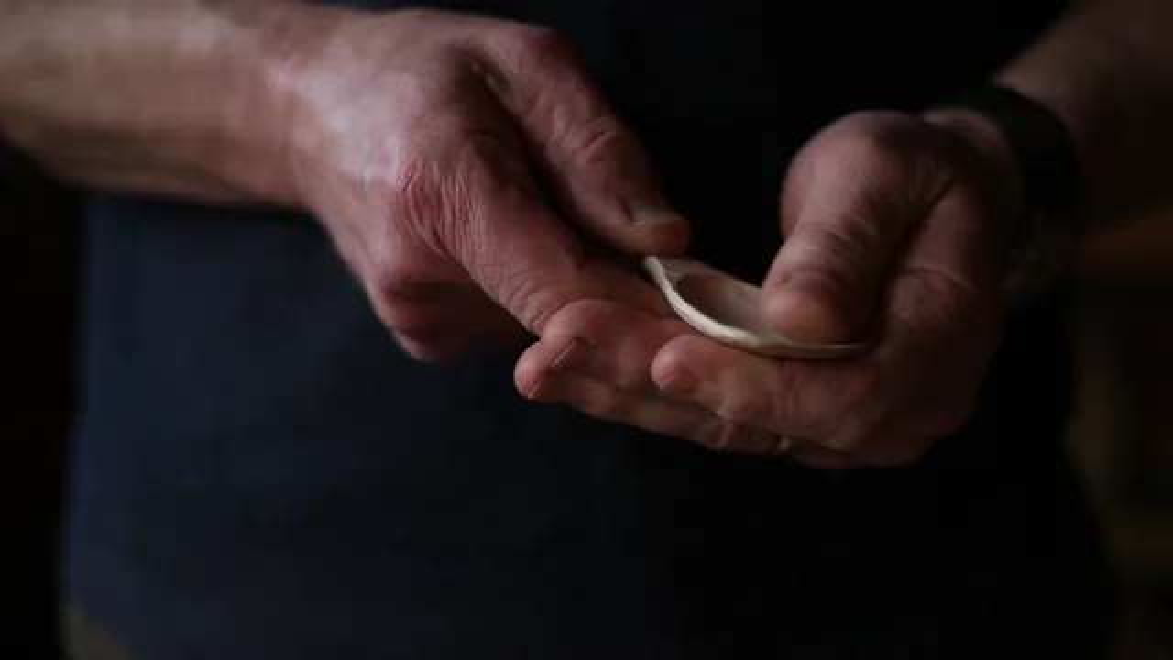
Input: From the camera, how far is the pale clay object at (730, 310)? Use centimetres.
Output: 52 cm.
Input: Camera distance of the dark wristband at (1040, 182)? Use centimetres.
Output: Roughly 59 cm.
